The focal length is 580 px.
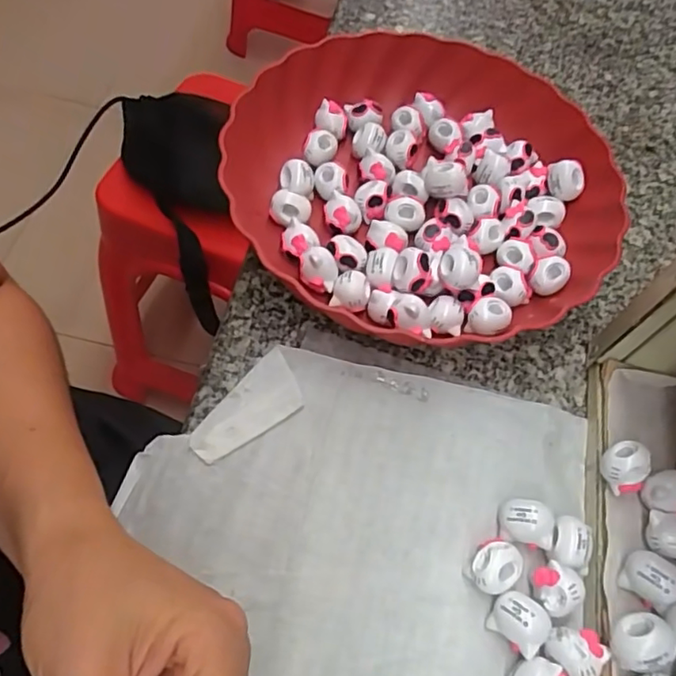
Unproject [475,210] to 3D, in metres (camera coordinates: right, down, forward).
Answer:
(0.090, -0.084, 0.382)

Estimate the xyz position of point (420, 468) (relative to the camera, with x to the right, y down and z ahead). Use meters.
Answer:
(0.043, 0.068, 0.307)

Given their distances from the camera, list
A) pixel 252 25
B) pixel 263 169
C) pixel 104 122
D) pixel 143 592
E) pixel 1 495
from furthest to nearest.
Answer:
pixel 252 25, pixel 104 122, pixel 263 169, pixel 1 495, pixel 143 592

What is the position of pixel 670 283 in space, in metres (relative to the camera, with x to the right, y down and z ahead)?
(0.157, -0.026, 0.276)

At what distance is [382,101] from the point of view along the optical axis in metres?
0.43

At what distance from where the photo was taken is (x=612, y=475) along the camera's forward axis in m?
0.29

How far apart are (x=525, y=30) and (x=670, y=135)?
0.16 m

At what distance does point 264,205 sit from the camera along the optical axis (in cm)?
37.5

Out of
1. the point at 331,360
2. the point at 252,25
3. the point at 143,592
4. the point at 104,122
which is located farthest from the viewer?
the point at 252,25

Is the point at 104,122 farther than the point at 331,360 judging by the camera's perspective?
Yes

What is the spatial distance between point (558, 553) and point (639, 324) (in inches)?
4.79

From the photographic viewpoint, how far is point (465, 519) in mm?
297

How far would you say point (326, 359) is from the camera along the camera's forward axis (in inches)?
12.98

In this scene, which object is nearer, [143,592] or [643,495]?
[143,592]

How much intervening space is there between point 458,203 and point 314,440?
18.1 cm

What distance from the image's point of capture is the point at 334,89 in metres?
0.41

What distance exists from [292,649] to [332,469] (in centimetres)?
8.4

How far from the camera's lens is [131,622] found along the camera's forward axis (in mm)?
173

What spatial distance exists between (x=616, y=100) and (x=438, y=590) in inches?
16.62

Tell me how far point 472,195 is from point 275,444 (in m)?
0.21

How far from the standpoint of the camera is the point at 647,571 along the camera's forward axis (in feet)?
0.86

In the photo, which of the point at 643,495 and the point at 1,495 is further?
the point at 643,495

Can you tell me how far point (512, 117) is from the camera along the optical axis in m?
0.41
